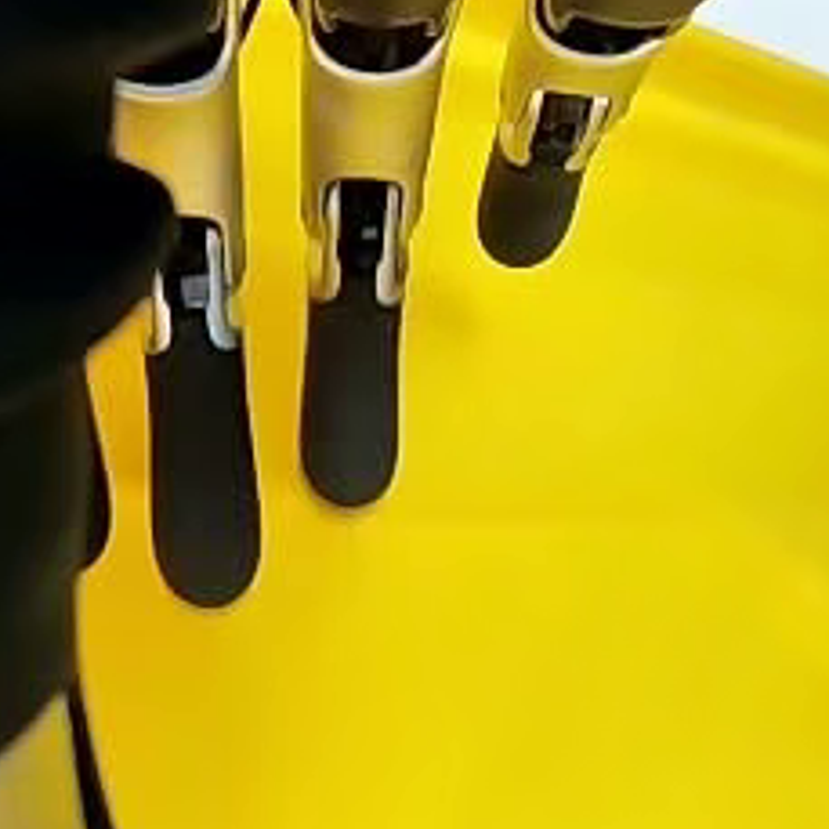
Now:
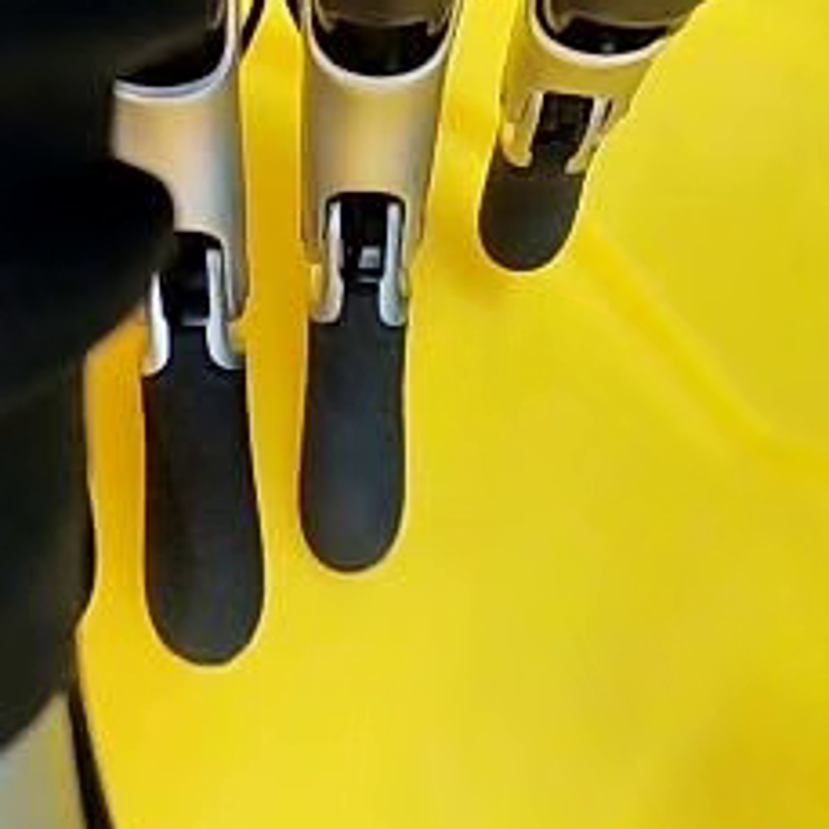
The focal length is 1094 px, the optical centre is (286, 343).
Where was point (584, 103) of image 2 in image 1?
on the gripper
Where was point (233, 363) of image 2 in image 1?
moved
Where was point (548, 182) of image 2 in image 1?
on the gripper
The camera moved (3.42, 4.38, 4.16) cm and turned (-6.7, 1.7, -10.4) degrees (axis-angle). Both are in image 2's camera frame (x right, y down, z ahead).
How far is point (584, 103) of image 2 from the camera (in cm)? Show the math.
Same point in image 1: it moves with the camera, so can't triangulate
Depth by eye ≈ 13.9 cm
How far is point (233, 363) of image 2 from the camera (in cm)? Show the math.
Same point in image 1: it moved, so can't triangulate
Depth by eye ≈ 14.1 cm
